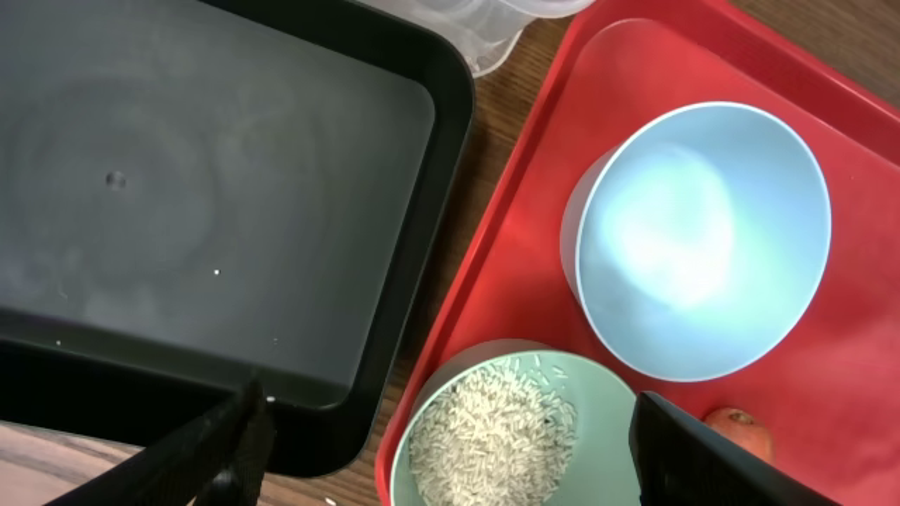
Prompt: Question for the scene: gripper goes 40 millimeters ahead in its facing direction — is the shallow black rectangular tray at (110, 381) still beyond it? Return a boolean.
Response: true

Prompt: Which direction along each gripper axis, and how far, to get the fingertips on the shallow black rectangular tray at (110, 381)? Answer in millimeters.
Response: left 154 millimeters / down 70 millimeters / forward 88 millimeters

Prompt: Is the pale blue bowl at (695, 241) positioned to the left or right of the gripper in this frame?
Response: right

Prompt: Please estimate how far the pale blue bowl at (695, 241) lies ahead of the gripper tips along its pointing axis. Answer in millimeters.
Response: 150 millimeters

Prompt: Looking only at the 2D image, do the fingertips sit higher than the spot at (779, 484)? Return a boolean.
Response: true

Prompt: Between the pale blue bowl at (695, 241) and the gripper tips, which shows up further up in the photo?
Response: the pale blue bowl at (695, 241)

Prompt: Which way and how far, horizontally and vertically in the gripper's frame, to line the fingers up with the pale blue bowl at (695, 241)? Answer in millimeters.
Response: right 130 millimeters / down 28 millimeters

